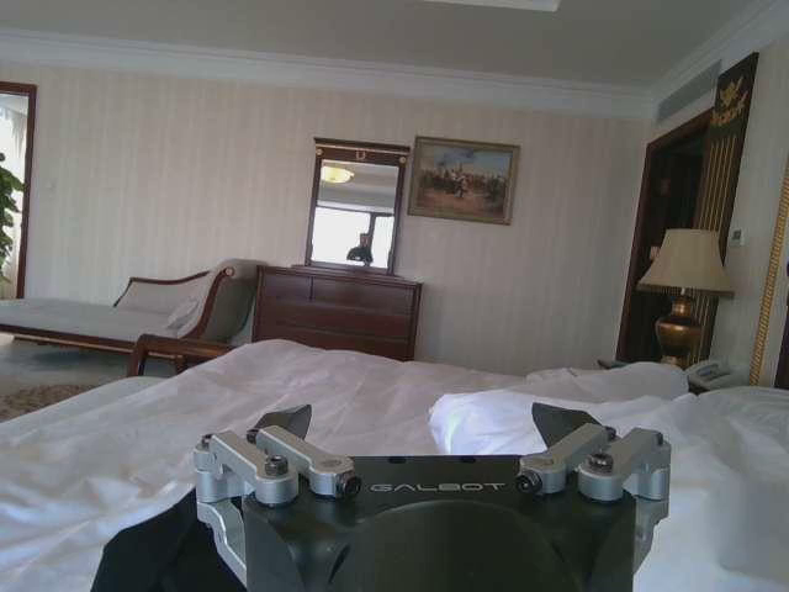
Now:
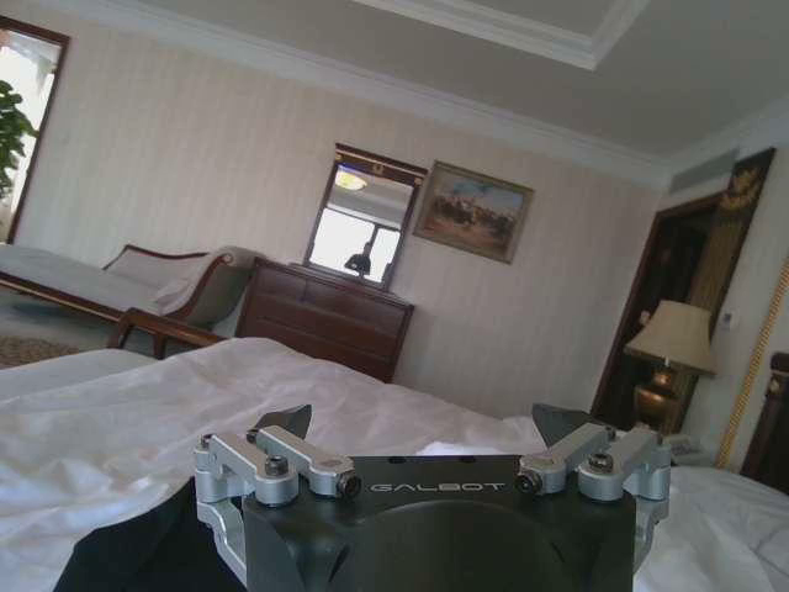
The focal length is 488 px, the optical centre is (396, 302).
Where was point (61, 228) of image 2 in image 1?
[65, 274]
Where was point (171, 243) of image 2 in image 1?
[173, 268]
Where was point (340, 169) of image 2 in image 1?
[324, 164]
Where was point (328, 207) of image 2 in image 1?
[320, 205]
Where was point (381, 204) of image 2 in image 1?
[373, 192]
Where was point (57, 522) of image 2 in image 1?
[88, 533]
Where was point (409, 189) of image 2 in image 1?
[396, 170]
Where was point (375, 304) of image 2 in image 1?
[382, 289]
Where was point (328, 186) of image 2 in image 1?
[315, 183]
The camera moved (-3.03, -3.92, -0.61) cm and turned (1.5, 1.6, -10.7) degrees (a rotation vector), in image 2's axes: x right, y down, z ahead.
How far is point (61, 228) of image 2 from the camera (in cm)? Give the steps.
Same point in image 1: (65, 274)
Lens distortion: small
Without the rotation = (65, 274) rotated by (-1.5, -1.6, 10.7) degrees = (56, 223)
Disparity in x = 56 - 61 = -5 px, too small to triangulate
Estimated depth ≈ 382.4 cm
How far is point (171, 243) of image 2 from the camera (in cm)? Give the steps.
Same point in image 1: (173, 268)
Lens distortion: small
Without the rotation = (173, 268) rotated by (-1.5, -1.6, 10.7) degrees = (166, 238)
Disparity in x = 166 - 171 = -5 px, too small to triangulate
Estimated depth ≈ 380.3 cm
